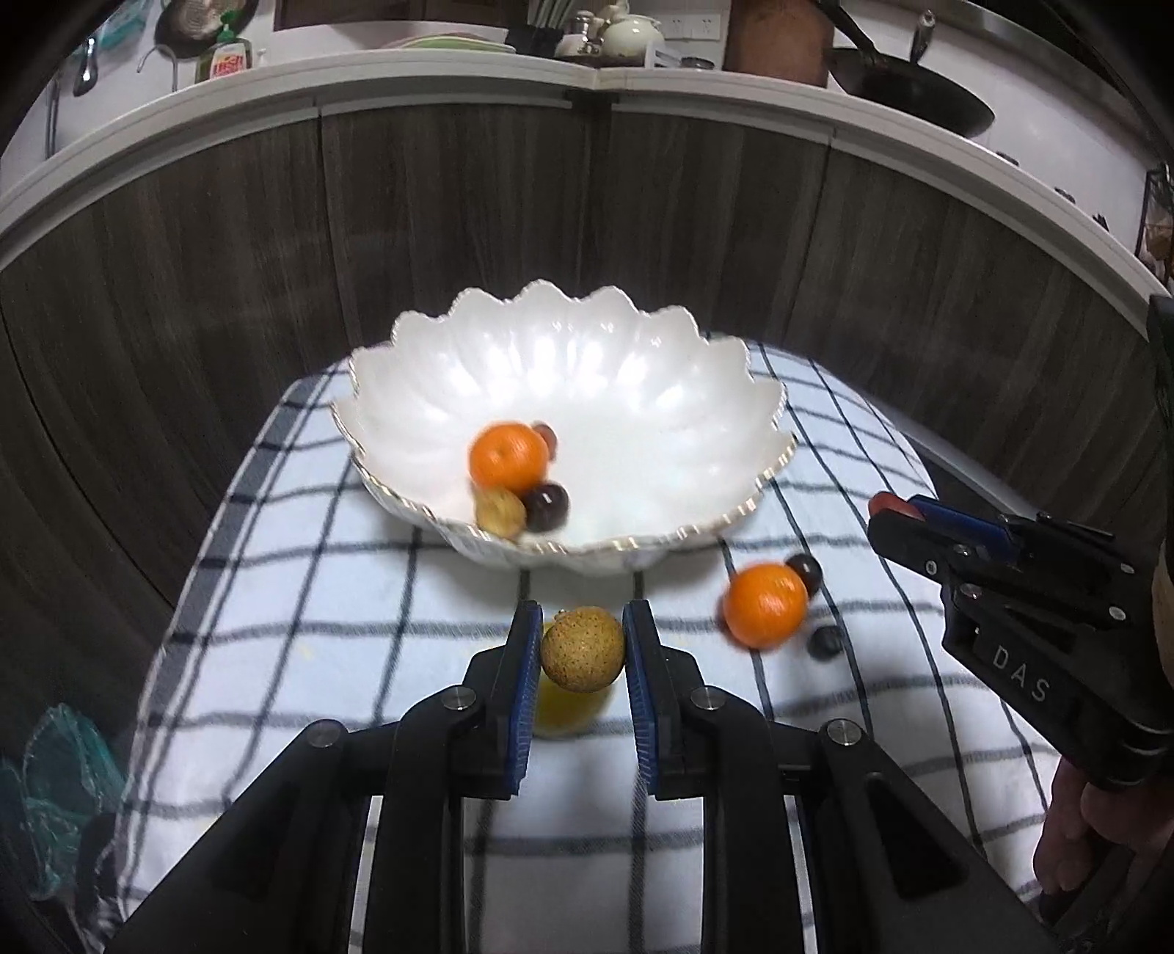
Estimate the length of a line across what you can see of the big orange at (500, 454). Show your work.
Actual size ≈ 4.5 cm
Edges: (470, 449), (548, 464)
Size in pixels = sqrt((548 - 470)^2 + (464 - 449)^2) = 79 px
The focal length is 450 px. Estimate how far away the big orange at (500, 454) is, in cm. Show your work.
Distance from the camera = focal length * actual size / size in pixels = 450 * 4.5 / 79 = 25.6 cm
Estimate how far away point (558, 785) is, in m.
0.16
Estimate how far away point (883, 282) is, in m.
0.42
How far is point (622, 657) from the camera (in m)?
0.11
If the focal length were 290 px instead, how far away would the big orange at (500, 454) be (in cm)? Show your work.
Distance from the camera = focal length * actual size / size in pixels = 290 * 4.5 / 79 = 16.5 cm
